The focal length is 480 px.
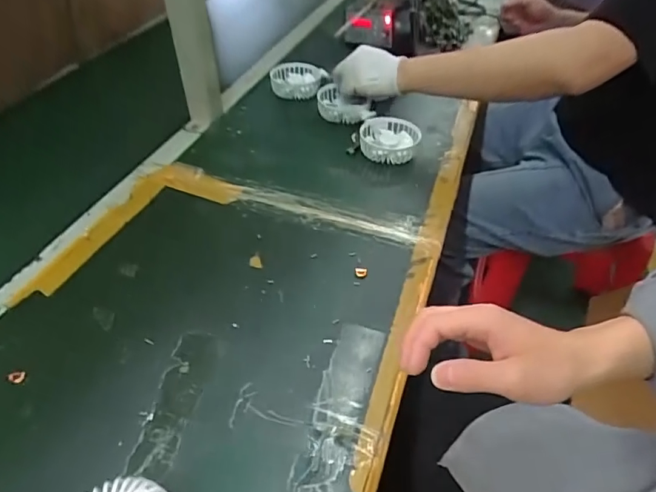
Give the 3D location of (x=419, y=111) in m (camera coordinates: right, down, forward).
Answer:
(0.162, -0.238, 0.847)

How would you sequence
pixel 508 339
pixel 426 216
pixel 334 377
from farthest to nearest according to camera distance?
pixel 426 216 → pixel 334 377 → pixel 508 339

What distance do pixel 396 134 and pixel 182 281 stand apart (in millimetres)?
384

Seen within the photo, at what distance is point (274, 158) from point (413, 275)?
29.9cm

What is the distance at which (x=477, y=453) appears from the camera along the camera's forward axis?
0.501 meters

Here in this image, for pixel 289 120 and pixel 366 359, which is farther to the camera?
pixel 289 120

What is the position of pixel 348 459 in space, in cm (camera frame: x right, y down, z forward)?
(1.7, 17.6, 39.3)

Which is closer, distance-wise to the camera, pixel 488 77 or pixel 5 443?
pixel 5 443

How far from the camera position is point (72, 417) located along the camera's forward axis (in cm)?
41.8

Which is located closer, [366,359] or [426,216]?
[366,359]

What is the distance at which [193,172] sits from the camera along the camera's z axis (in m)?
0.671

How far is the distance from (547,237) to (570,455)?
1.764 feet

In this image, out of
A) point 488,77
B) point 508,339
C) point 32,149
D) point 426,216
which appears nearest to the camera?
point 508,339

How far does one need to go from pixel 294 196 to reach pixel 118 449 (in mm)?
367

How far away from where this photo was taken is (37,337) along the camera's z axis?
468 mm

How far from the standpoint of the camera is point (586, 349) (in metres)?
0.345

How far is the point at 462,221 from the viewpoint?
91.6 centimetres

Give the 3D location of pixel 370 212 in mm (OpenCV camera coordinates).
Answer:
(56, -44, 626)

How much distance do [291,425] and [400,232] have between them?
11.00 inches

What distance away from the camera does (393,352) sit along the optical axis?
1.528 feet

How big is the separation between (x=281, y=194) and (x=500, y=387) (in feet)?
1.308

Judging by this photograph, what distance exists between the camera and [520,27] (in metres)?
1.101

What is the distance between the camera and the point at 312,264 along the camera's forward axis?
0.554 metres
